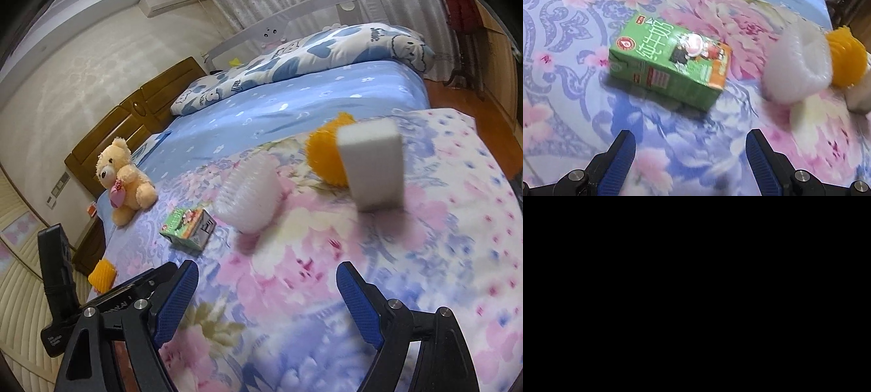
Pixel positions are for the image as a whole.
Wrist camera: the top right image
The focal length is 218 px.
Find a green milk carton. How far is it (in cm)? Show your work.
Position in the image: (669, 67)
Edges: (615, 39), (725, 82)
Size in pixels = √((725 − 615)² + (82 − 39)²) = 118 px
Physical size ≈ 8.4 cm
Depth = focal length × physical size ÷ size in pixels = 218 × 8.4 ÷ 118 = 15.5 cm
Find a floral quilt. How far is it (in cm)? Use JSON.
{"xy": [523, 72], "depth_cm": 14.3}
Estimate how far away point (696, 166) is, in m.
0.141
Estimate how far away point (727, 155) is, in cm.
15.1
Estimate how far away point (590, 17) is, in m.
0.198
